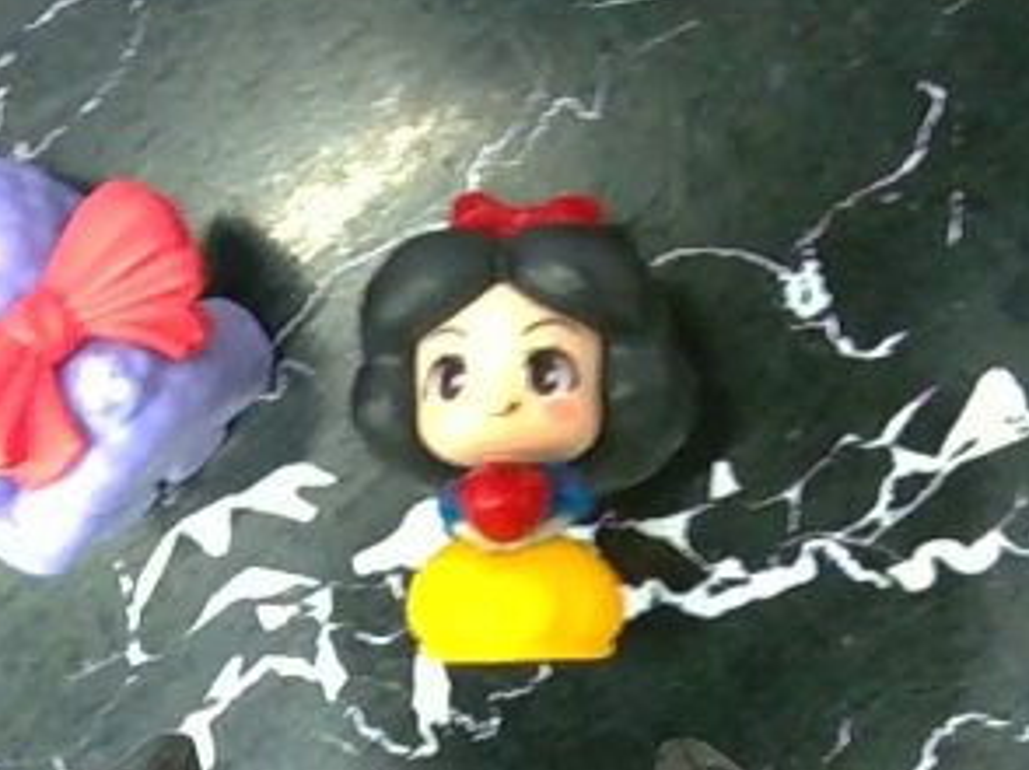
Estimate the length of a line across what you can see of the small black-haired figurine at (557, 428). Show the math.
True span: about 3.9 cm
Endpoints: (358, 428), (691, 428)
Span in the image = 691 - 358 = 333 px
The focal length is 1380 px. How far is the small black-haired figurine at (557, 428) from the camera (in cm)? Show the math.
Depth = focal length * true span / span in the image = 1380 * 3.9 / 333 = 16.2 cm
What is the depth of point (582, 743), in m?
0.184
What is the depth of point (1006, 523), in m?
0.169
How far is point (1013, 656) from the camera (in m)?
0.171
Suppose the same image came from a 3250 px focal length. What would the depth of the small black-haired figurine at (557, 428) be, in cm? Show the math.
Depth = focal length * true span / span in the image = 3250 * 3.9 / 333 = 38.1 cm
